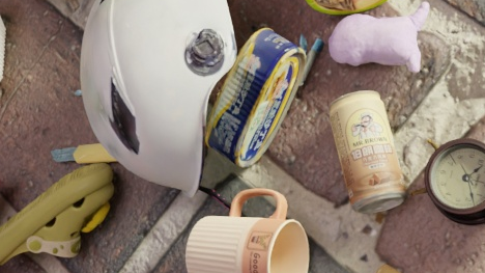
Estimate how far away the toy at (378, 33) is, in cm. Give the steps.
Edge pixels: (327, 41), (418, 41)
True span ≈ 9.6 cm
Span in pixels = 418 - 327 = 91 px
Focal length ≈ 950 px
Depth = focal length · true span / span in pixels = 950 · 9.6 / 91 = 100.2 cm
